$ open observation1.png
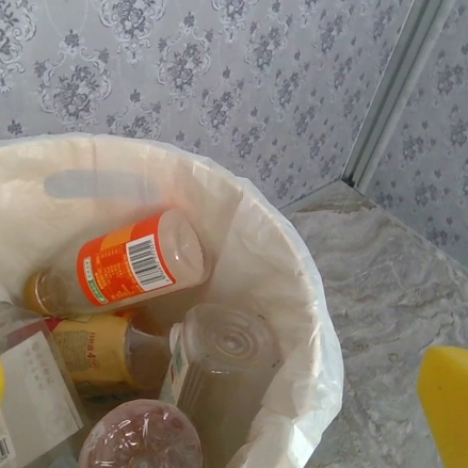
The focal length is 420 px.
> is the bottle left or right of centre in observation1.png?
left
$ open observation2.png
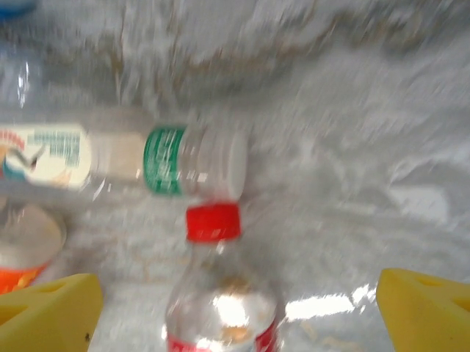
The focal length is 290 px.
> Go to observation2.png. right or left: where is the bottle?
left
